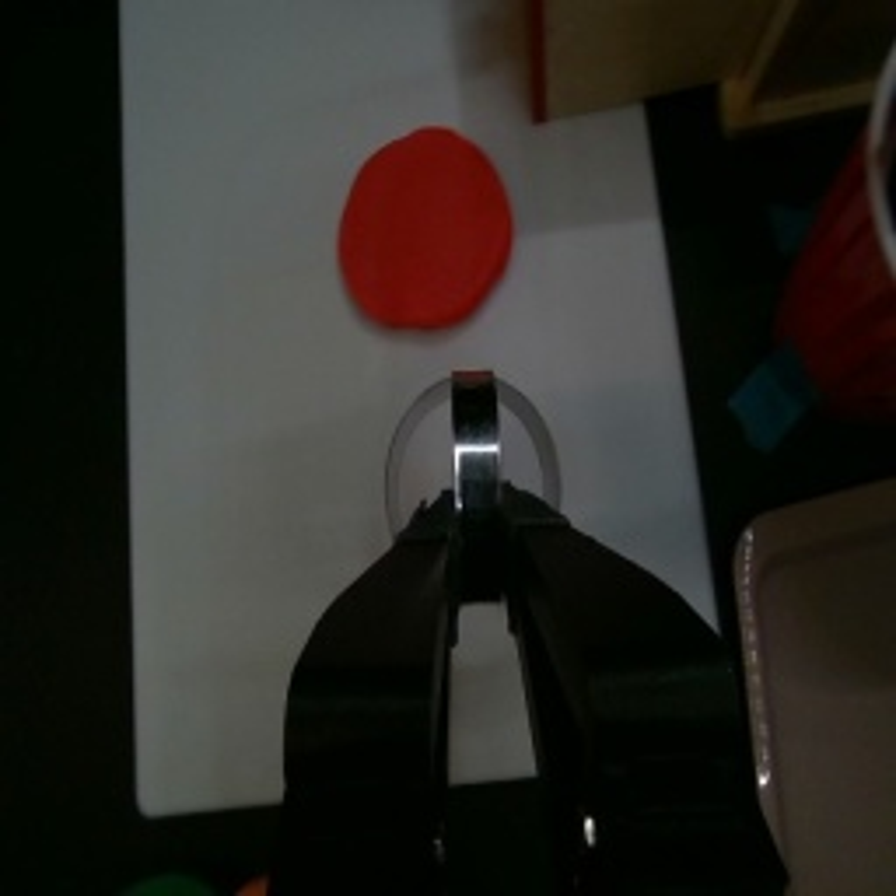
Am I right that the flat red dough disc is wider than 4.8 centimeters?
yep
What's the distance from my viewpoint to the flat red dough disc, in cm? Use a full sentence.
The flat red dough disc sits 25.0 centimeters from the camera.
